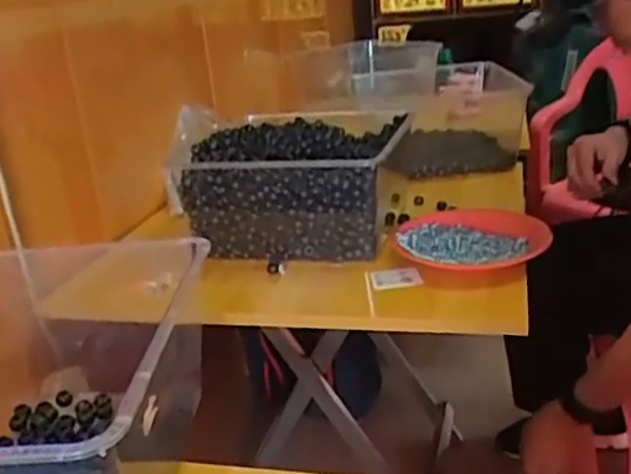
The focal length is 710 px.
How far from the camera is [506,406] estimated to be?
1446 millimetres

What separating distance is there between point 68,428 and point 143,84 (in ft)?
3.154

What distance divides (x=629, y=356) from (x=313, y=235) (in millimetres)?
399

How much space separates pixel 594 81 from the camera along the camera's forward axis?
187.5 cm

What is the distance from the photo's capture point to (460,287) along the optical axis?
813mm

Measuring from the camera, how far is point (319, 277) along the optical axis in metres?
0.901

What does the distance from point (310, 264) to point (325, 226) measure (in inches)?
2.23

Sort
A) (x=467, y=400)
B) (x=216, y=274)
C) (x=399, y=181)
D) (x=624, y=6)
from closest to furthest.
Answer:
(x=624, y=6), (x=216, y=274), (x=399, y=181), (x=467, y=400)

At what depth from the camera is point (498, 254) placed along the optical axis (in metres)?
0.846

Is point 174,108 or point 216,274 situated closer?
point 216,274

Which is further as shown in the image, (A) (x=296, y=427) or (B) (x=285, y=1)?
(B) (x=285, y=1)

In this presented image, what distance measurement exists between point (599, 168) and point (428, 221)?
0.260 m

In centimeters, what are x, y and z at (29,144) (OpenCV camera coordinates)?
(-38.7, -12.5, 96.0)

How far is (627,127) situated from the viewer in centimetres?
103.3

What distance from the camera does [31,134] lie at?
955mm

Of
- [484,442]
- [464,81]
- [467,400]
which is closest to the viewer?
[484,442]

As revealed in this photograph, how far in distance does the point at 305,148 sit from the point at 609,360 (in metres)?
0.525

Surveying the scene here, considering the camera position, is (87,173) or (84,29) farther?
(84,29)

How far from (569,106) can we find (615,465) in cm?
88.6

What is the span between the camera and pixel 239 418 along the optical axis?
1.329m

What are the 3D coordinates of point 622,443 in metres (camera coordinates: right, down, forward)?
(0.545, 0.366, 1.246)

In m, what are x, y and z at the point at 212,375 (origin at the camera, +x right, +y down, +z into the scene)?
(-0.189, 0.254, 1.299)

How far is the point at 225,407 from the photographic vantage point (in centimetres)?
131.5
